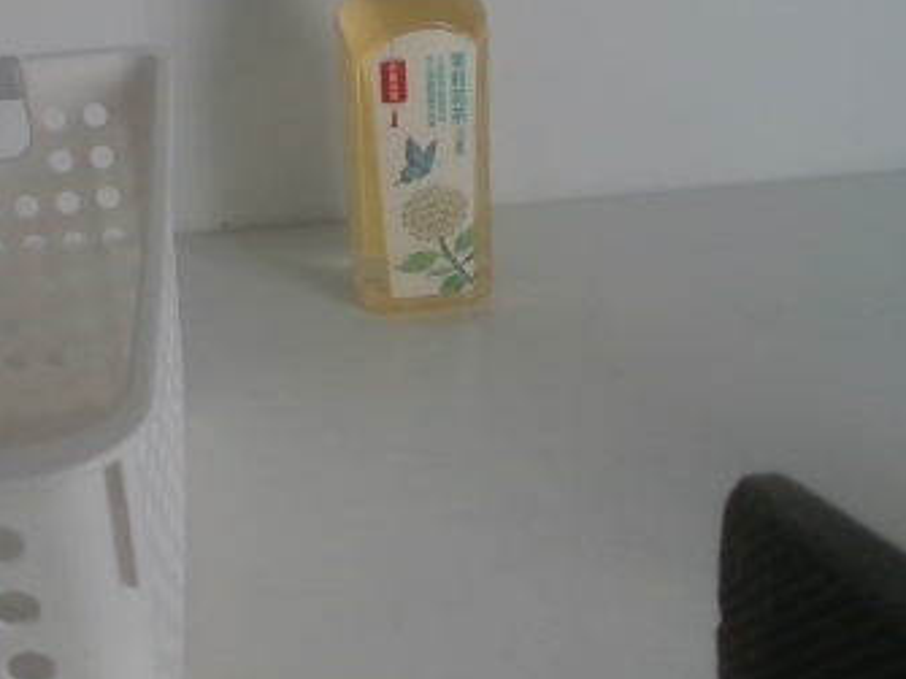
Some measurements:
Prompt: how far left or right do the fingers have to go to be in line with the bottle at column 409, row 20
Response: Just about 3.2 cm to the right.

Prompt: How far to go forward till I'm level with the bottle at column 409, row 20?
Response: About 38.7 cm, forward only.

